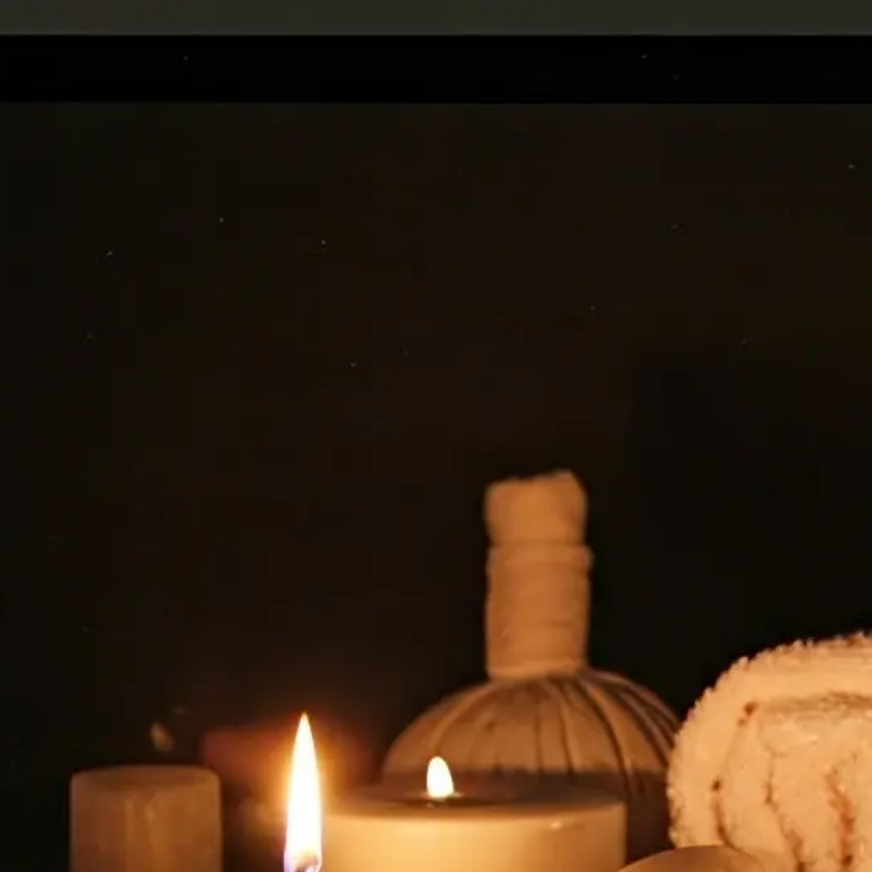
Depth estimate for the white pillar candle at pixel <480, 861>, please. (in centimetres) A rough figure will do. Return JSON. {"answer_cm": 52}
